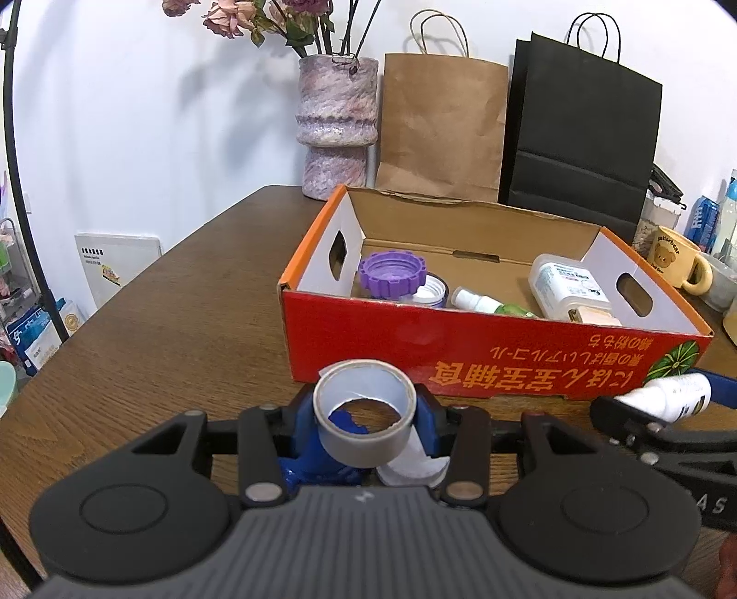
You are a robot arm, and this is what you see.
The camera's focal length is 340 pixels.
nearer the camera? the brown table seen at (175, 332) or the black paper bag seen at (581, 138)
the brown table
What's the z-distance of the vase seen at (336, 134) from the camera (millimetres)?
477 mm
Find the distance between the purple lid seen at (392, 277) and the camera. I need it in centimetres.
27 cm
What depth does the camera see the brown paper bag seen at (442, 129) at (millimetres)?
500 mm
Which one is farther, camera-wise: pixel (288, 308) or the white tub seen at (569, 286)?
the white tub seen at (569, 286)
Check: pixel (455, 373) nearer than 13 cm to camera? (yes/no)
no
